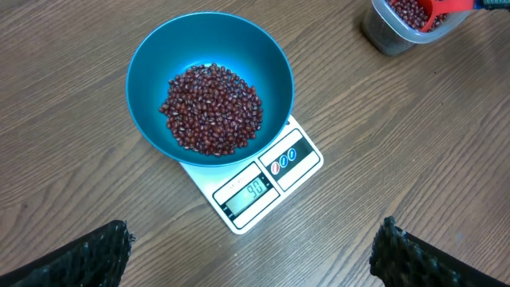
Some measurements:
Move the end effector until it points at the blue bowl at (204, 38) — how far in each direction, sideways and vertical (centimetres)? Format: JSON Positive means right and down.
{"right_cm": -6.1, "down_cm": -5.0}
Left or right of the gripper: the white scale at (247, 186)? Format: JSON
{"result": "left"}
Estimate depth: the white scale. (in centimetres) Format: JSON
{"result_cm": 32.2}
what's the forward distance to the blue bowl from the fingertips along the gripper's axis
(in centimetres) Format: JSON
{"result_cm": 25.6}
